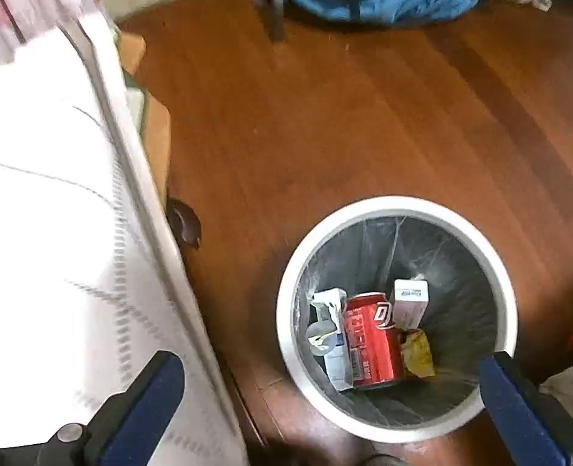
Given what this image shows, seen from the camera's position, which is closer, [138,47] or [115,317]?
[115,317]

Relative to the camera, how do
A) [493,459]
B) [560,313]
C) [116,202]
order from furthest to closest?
[560,313] > [493,459] > [116,202]

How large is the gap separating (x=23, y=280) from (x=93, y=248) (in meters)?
0.06

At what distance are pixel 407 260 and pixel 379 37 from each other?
674 millimetres

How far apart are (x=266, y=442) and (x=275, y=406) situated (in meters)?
0.06

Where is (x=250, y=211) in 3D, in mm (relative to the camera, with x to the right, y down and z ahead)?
(-66, -39, 673)

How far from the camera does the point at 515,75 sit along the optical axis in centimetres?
81.4

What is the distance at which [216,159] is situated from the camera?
71.5cm

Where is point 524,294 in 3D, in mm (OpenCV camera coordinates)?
(449, 116, 598)

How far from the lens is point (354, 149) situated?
717 mm

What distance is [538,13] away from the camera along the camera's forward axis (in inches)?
37.87

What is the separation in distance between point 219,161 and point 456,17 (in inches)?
32.39

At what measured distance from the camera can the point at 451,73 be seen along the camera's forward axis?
80.5 centimetres

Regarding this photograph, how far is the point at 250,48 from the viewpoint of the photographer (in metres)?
0.83

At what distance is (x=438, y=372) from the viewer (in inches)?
16.46

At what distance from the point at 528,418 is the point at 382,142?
2.319 ft

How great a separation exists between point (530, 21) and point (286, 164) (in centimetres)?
105.2

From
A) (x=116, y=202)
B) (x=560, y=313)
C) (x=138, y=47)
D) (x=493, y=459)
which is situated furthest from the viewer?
(x=560, y=313)

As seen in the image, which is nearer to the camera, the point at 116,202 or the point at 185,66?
the point at 116,202

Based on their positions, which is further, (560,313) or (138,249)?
(560,313)

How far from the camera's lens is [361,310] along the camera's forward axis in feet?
1.35

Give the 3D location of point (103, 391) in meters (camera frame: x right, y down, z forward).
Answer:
(-0.096, 0.079, 0.162)

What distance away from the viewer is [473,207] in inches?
26.25
